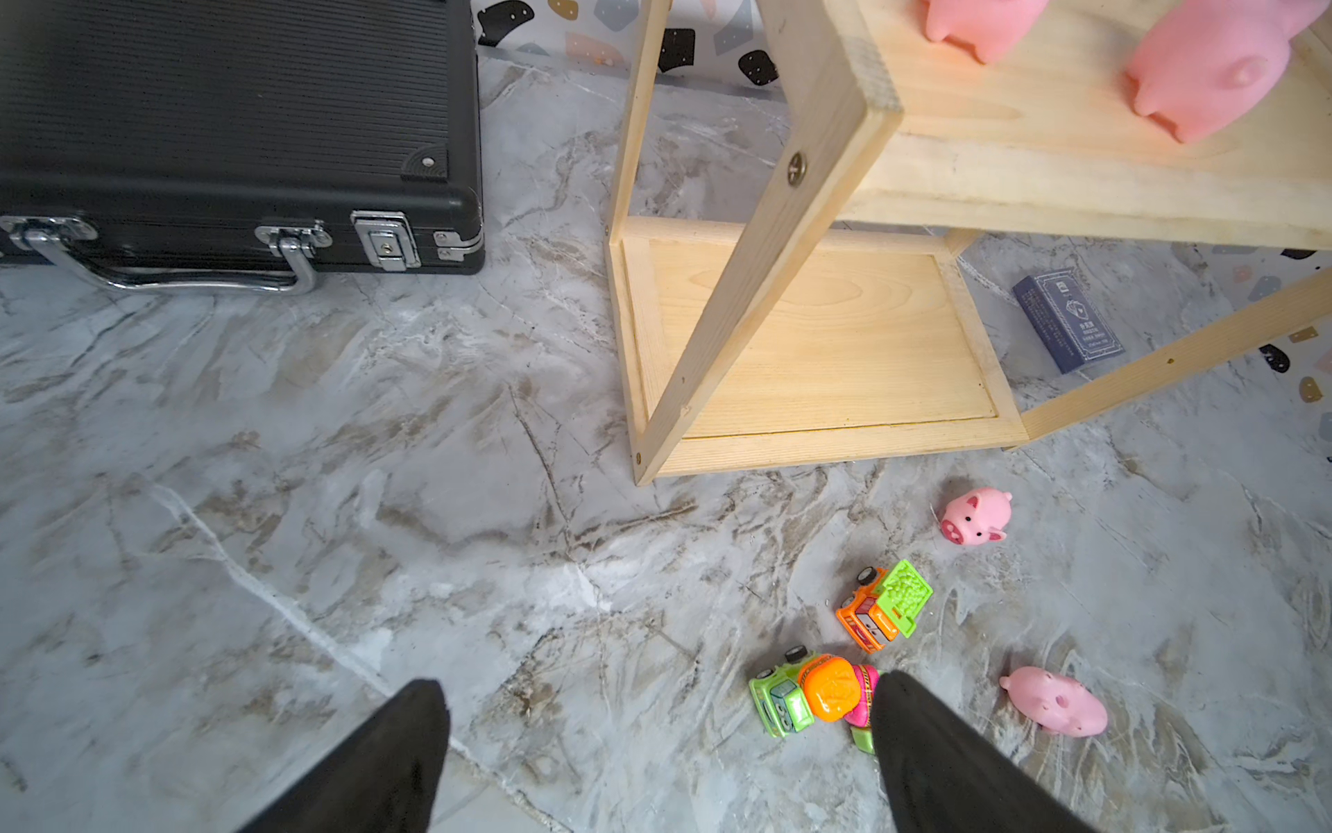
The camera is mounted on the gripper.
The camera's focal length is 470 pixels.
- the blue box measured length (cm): 8.3
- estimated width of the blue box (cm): 5.7
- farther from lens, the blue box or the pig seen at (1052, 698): blue box
